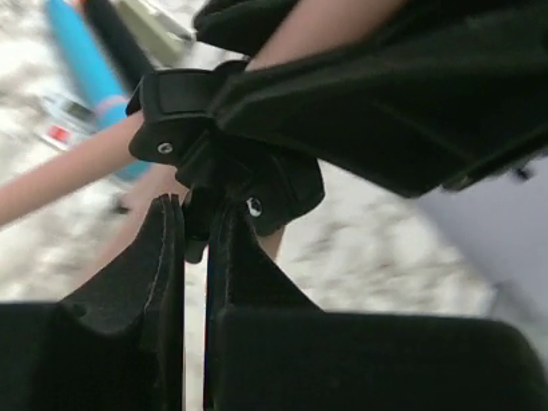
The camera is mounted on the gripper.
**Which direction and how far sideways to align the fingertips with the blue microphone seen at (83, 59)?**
137 mm to the left

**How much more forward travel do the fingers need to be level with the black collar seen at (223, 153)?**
Around 11 mm

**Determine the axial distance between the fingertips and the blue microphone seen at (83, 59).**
Around 319 mm

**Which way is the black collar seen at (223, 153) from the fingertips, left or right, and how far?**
6 mm to the right

